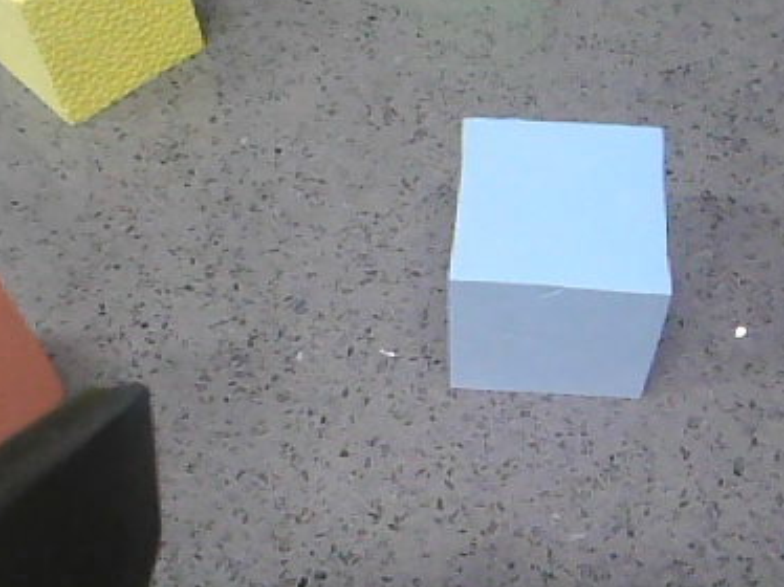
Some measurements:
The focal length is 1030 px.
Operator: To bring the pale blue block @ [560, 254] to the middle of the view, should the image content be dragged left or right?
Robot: left
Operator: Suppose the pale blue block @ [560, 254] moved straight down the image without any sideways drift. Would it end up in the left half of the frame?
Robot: no
